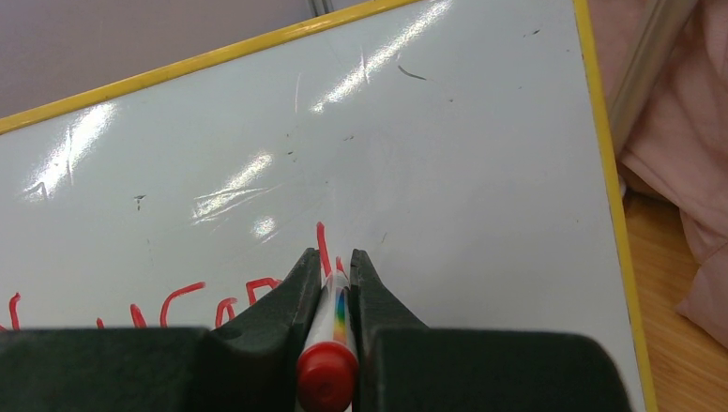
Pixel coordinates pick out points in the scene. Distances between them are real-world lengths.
Measured point to point, pixel (521, 277) and pixel (21, 99) are 63 cm apart.
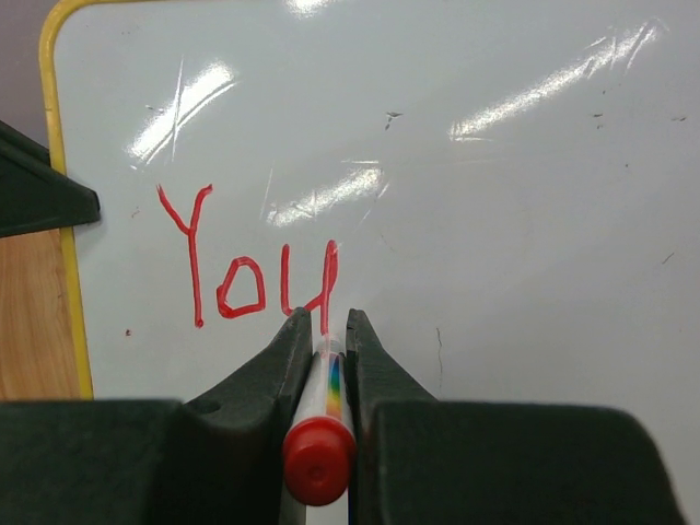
Measured point to point, pixel (37, 499) and pixel (360, 160) are 15 cm apart.
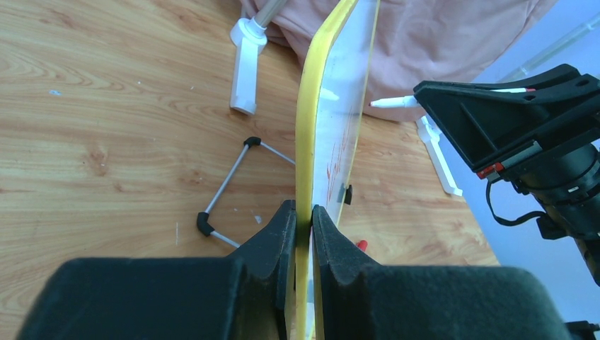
Measured point to point, pixel (211, 214) and pixel (303, 227) are 22 cm apart.
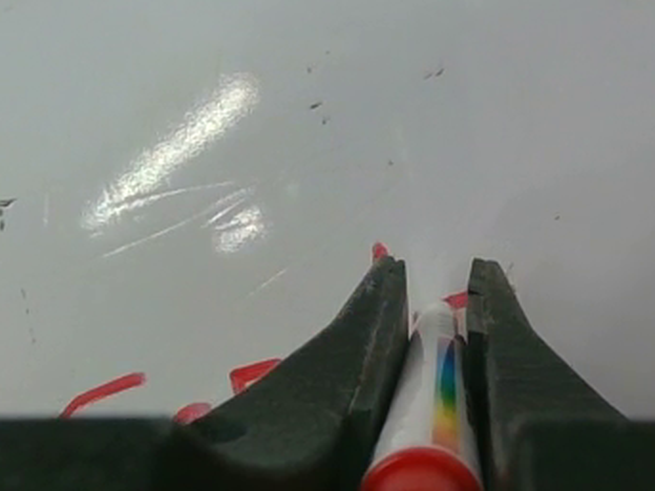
Measured point to point, pixel (56, 384) and pixel (424, 136) are 10 cm apart.
